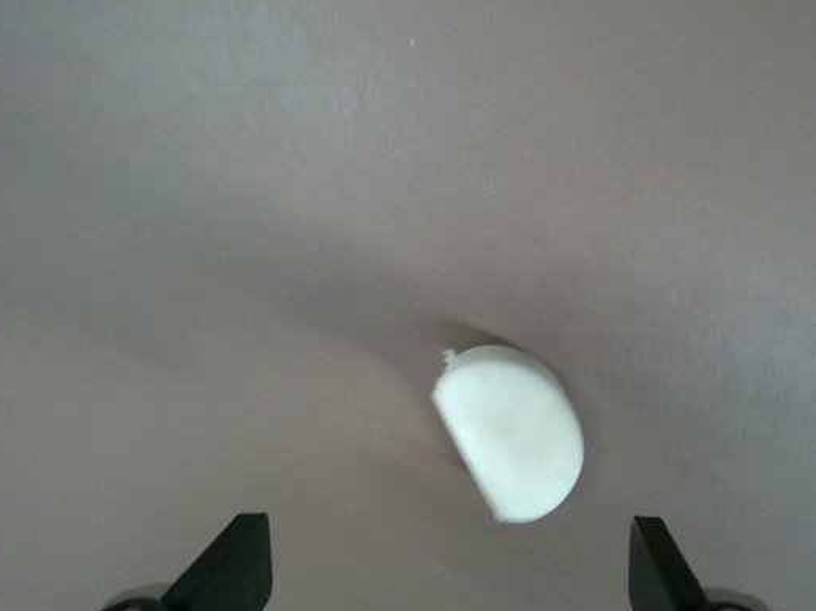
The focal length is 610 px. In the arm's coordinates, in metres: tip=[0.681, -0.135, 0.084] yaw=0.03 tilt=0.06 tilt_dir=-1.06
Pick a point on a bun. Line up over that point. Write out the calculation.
Bun: pixel (510, 433)
Spot straight below the gripper: (456, 442)
Offset right in the picture ≈ 0.020 m
Offset up in the picture ≈ 0.013 m
Picture right, in the arm's axes = (cos(yaw), sin(yaw)) = (cos(0.03), sin(0.03)) = (1.000, 0.030)
Picture up, in the arm's axes = (-sin(yaw), cos(yaw)) = (-0.030, 1.000)
Move = offset right × picture right + offset up × picture up = 0.020 × (1.000, 0.030) + 0.013 × (-0.030, 1.000) = (0.020, 0.014) m
Goal = tip + move = (0.681, -0.135) + (0.020, 0.014) = (0.701, -0.121) m
Distance to move = √(0.020² + 0.014²) = 0.024 m
Lined up to begin with (within 0.02 m)? 0.024 ≥ 0.02, so no
